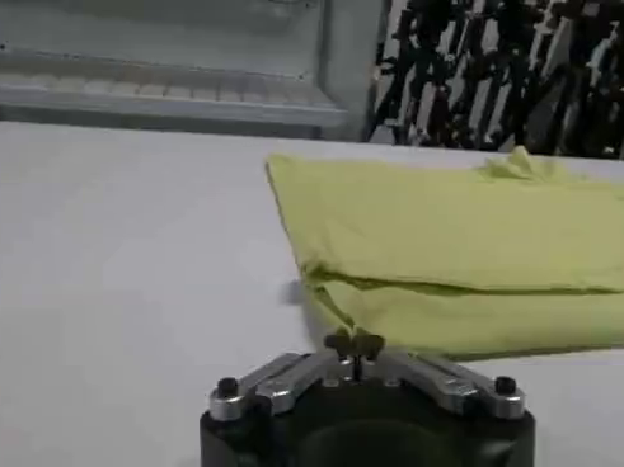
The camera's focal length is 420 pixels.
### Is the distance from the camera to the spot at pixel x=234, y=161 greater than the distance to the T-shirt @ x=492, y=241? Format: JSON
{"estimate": true}

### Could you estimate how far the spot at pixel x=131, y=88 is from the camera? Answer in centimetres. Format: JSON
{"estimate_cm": 95.2}

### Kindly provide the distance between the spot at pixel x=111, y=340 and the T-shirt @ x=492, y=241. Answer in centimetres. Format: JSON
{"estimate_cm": 30.1}

